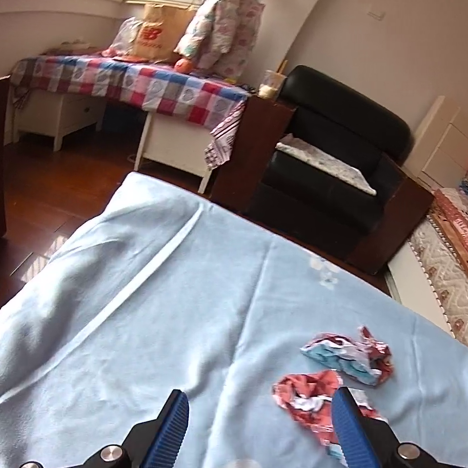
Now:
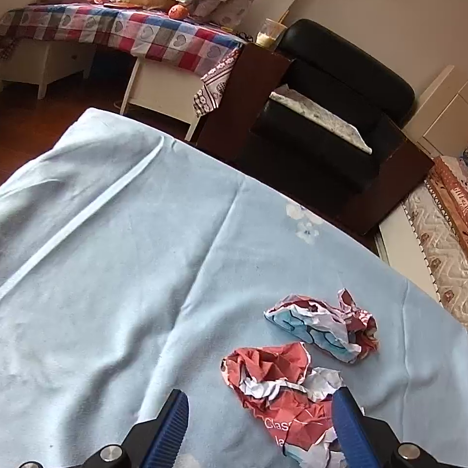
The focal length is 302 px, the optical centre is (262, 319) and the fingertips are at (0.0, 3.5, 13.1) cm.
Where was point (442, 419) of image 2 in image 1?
[455, 429]
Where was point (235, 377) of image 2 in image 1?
[286, 396]
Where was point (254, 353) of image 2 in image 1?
[301, 376]
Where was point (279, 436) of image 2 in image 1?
[325, 437]
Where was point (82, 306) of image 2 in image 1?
[157, 347]
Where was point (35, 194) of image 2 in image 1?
[101, 252]
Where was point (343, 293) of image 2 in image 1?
[363, 328]
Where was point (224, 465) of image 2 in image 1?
[280, 467]
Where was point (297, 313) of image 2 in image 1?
[328, 346]
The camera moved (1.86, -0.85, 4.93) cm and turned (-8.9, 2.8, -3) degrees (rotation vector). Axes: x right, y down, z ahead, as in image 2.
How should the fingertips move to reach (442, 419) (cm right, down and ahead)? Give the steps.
In image 1: (455, 429)
Lens distortion: too large to triangulate
Depth by eye ~ 25.0 cm
Right of the camera ~ 18.0 cm
Down from the camera ~ 10.0 cm
From the fingertips = (right, down, depth) - fingertips = (18.0, 10.0, 25.0) - (0.0, 3.5, 13.1) = (18.0, 6.5, 11.9) cm
Between the fingers? no
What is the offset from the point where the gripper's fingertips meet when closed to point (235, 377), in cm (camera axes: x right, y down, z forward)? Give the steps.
In image 1: (286, 396)
Lens distortion: small
Corrected for the turn = (286, 396) rotated by (8.9, -2.8, 3) degrees = (268, 348)
Disparity in x = 268 - 235 = 33 px
Pixels from centre = 268 - 262 = 6 px
Depth = (focal length * move right - pixels from centre * move ahead) / disparity = (302 * 1.86 - 6 * 4.93) / 33 = (561.72 - 29.58) / 33 = 532.14 / 33 = 16.1 cm
Right of the camera = (x - centre x) * depth / focal length = (235 - 262) * 16.1 / 302 = -1.4 cm
Down from the camera = (y - centre y) * depth / focal length = (377 - 319) * 16.1 / 302 = 3.1 cm
From the fingertips = (right, down, depth) - fingertips = (-1.4, 3.1, 16.1) - (0.0, 3.5, 13.1) = (-1.4, -0.4, 3.0) cm
Between the fingers? no
